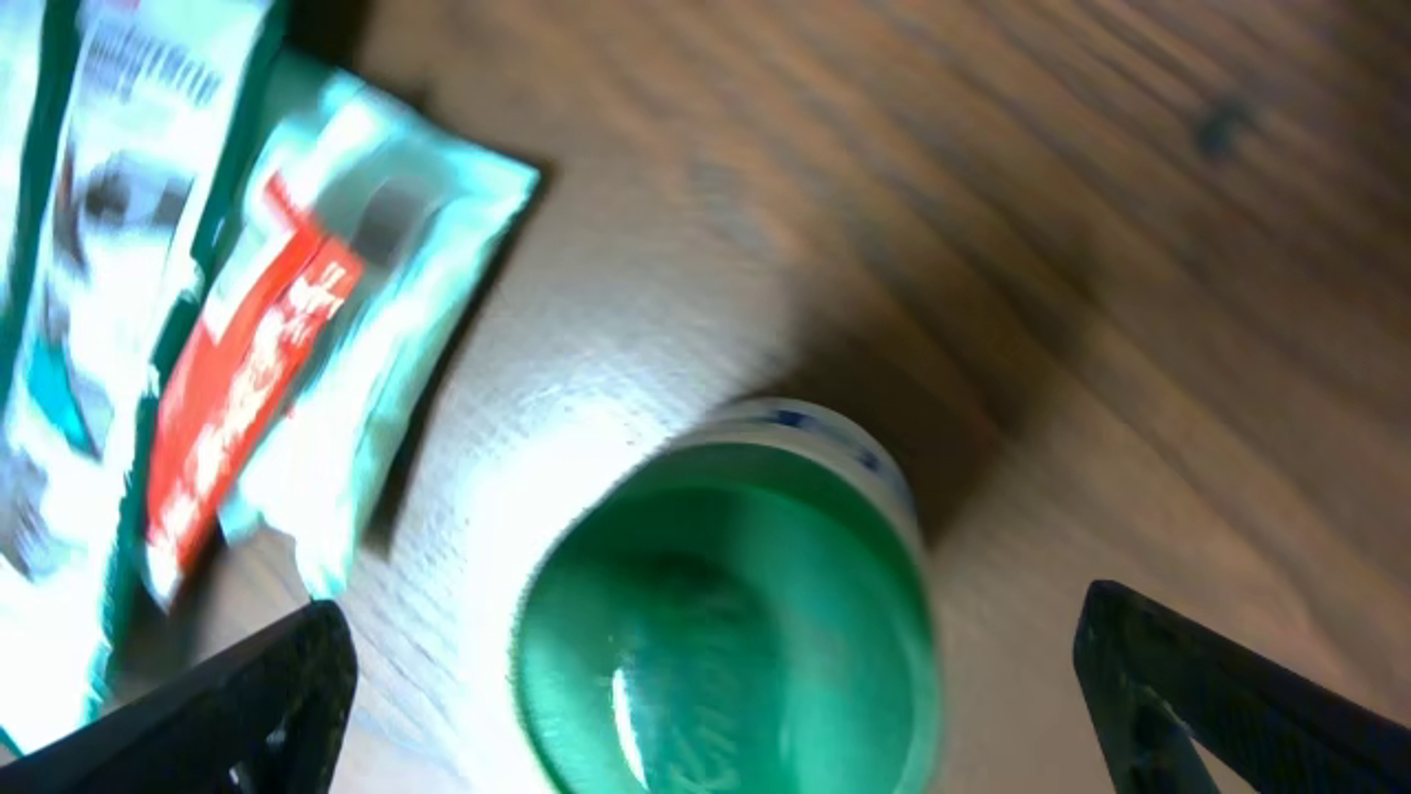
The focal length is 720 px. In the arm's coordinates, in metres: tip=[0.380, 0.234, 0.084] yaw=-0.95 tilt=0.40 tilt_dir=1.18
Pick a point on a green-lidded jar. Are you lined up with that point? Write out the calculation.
Green-lidded jar: at (728, 671)
Spot straight below the gripper: (697, 656)
Gap right in the image ≈ 0.004 m
Gap up in the image ≈ -0.002 m
Image right, in the arm's axes = (cos(yaw), sin(yaw)) = (cos(-0.95), sin(-0.95)) = (0.582, -0.813)
Image up, in the arm's axes = (-sin(yaw), cos(yaw)) = (0.813, 0.582)
Move = gap right × image right + gap up × image up = 0.004 × (0.582, -0.813) + (-0.002) × (0.813, 0.582) = (0.001, -0.004) m
New position = tip + move = (0.380, 0.234) + (0.001, -0.004) = (0.381, 0.230) m
Distance to move = √(0.001² + (-0.004)²) = 0.004 m
Lined up (within 0.02 m)? 0.004 < 0.02, so yes
